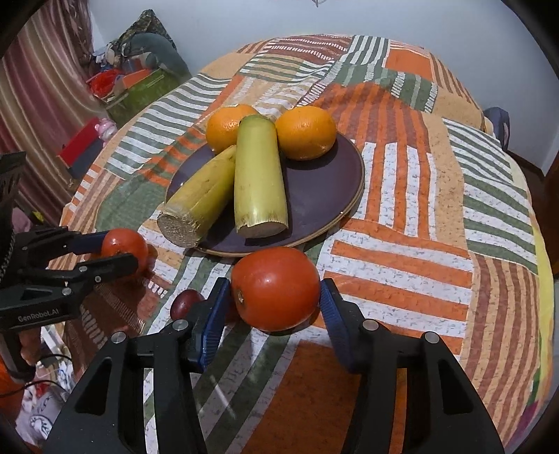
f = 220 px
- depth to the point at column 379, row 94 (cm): 27
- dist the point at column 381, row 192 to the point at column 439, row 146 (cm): 12
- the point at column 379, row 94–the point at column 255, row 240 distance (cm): 31
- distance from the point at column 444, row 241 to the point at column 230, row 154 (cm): 19
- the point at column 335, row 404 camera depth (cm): 9
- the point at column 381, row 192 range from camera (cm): 17
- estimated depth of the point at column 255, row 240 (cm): 15
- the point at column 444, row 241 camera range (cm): 13
